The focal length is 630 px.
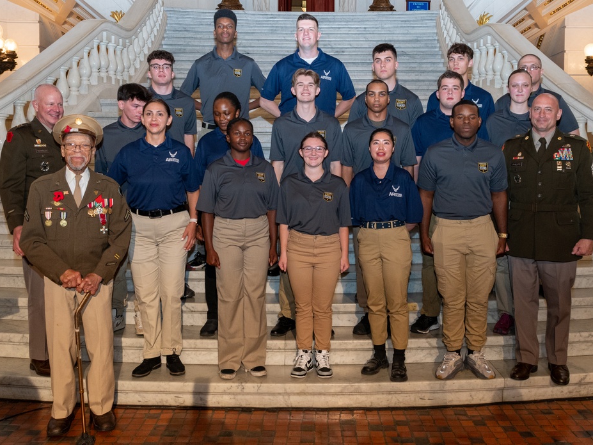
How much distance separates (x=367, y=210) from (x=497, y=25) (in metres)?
5.28

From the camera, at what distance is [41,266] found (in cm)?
411

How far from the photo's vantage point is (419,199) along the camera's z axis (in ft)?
15.9

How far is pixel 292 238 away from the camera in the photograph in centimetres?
484

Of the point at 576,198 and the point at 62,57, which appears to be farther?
the point at 62,57

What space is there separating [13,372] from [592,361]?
4.70m

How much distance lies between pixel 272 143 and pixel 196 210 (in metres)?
0.89

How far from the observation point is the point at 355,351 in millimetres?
5219

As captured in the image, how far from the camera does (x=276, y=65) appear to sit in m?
6.06

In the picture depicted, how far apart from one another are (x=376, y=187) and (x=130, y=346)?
2.41 metres

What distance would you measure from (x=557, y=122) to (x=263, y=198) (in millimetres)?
2858

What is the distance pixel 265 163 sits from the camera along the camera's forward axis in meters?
4.87

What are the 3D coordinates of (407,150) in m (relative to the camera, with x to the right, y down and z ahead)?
(0.92, -0.59, 5.23)

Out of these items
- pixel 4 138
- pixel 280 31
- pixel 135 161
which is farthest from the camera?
pixel 280 31

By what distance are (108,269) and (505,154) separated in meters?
3.17

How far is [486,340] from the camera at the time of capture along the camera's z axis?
5.25 metres

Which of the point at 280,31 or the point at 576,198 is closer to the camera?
the point at 576,198

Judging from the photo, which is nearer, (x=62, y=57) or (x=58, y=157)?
(x=58, y=157)

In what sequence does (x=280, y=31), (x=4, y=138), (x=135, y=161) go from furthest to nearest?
(x=280, y=31)
(x=4, y=138)
(x=135, y=161)

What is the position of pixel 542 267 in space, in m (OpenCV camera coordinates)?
(1.93, 0.35, 4.92)

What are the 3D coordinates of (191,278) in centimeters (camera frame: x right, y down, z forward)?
(-100, 54, 600)

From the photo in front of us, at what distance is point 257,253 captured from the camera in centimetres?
481

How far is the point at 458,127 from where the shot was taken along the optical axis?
475 centimetres
